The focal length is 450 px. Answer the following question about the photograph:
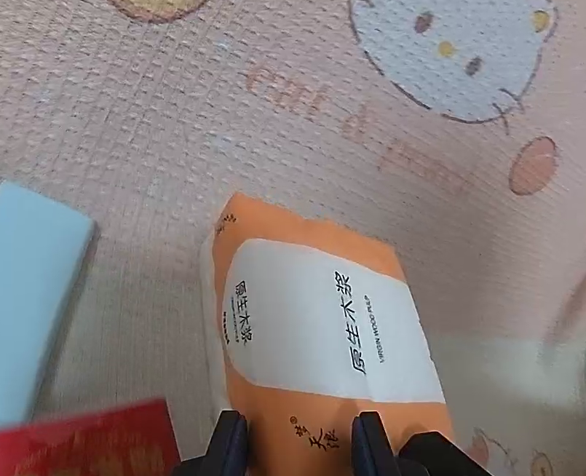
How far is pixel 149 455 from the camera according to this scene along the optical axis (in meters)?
0.17

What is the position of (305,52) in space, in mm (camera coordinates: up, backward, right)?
(111, -249, 7)

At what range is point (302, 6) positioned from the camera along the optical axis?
0.764 ft

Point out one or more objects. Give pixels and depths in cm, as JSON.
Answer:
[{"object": "pink cartoon-cat cloth", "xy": [25, 44], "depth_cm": 18.2}, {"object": "red printed card", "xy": [76, 460], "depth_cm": 14.8}]

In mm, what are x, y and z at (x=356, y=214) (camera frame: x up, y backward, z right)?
(17, -319, 45)

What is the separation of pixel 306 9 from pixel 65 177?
0.536 feet

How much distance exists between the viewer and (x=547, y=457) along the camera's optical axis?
1.390 ft

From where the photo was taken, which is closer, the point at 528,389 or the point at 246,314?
the point at 246,314

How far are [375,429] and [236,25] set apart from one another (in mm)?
215

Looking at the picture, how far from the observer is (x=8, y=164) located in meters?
0.20

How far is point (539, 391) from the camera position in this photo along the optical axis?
1.533 feet

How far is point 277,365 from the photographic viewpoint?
0.393 feet

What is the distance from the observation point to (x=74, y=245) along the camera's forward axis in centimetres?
20.7

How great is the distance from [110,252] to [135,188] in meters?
0.04

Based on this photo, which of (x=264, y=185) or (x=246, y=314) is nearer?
(x=246, y=314)

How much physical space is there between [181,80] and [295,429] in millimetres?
196

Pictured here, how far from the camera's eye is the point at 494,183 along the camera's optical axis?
36.8 cm

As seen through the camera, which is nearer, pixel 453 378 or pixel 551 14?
pixel 551 14
